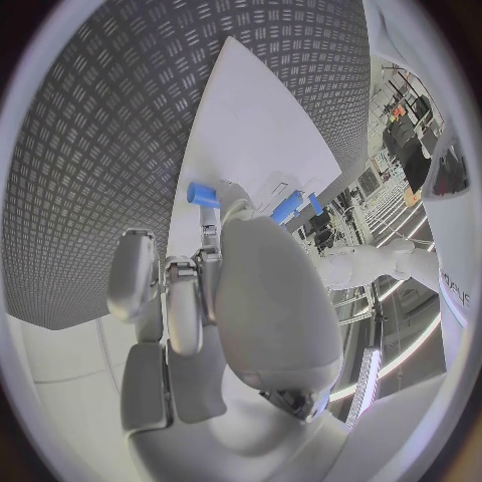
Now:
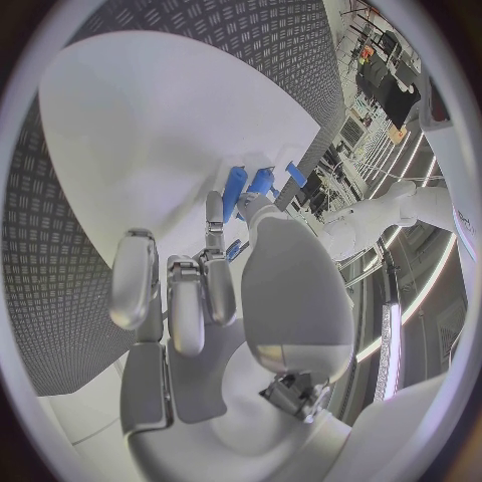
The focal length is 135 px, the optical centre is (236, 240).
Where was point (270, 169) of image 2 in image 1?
[301, 192]
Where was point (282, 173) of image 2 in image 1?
[305, 199]
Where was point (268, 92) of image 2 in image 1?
[316, 140]
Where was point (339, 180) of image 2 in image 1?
[347, 223]
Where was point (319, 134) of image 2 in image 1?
[340, 175]
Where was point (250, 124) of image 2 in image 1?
[299, 156]
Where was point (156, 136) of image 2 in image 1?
[253, 140]
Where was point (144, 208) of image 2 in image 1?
[220, 182]
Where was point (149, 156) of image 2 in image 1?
[243, 150]
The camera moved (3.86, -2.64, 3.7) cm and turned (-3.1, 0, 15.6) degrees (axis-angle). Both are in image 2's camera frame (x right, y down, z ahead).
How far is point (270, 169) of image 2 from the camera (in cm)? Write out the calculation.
Same point in image 1: (301, 192)
Lens distortion: too large to triangulate
Estimated depth ≈ 14.5 cm
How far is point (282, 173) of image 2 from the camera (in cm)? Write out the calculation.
Same point in image 1: (305, 199)
Lens distortion: too large to triangulate
Estimated depth ≈ 25.1 cm
